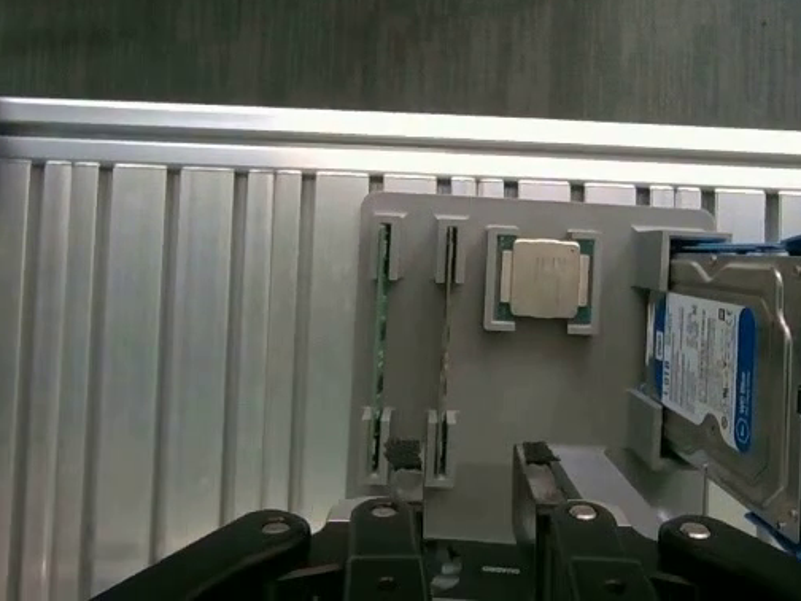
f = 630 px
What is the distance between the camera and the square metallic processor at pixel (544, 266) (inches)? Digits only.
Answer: 13.8
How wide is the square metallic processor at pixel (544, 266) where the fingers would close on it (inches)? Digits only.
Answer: 1.5
